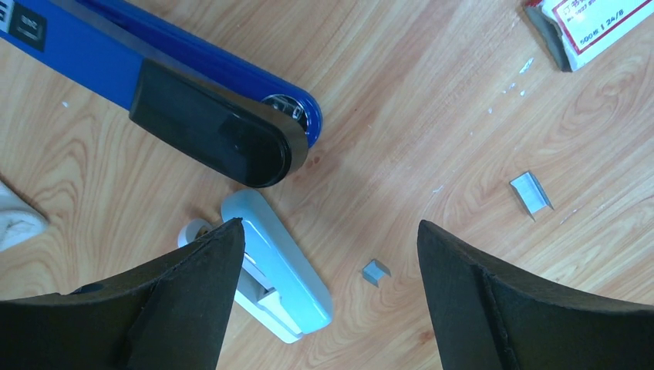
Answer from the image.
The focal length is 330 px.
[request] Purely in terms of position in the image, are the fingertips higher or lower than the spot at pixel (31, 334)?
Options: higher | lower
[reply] higher
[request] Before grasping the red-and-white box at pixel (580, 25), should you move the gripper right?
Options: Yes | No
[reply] Yes
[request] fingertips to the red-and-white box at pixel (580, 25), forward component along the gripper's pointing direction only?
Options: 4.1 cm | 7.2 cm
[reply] 7.2 cm
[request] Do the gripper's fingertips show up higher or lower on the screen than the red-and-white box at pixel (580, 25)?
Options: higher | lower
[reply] lower
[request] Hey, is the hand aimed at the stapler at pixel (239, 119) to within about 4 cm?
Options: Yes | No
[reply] No
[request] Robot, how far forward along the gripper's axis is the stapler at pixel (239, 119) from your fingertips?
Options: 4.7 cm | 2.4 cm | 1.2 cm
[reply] 1.2 cm
